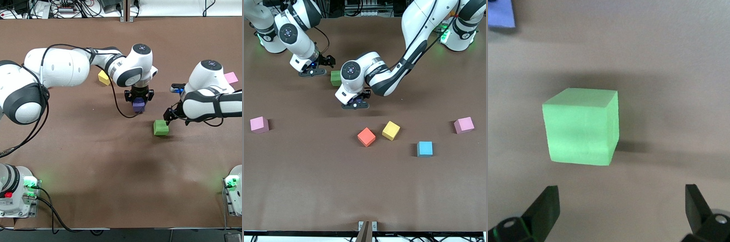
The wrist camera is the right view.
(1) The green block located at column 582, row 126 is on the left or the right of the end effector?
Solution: left
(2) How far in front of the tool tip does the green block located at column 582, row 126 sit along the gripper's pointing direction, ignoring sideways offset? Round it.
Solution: approximately 1 in
